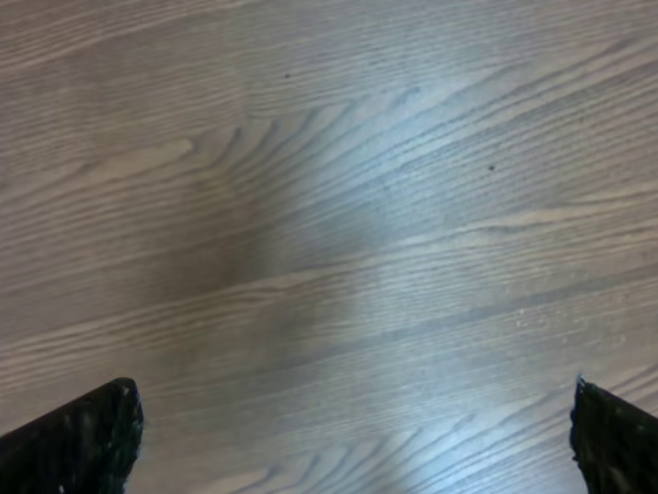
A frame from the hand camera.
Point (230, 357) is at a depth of 38.1 cm.
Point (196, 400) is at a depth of 38.5 cm.
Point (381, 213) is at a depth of 36.6 cm.
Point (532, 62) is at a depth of 35.2 cm.
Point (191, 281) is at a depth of 37.4 cm.
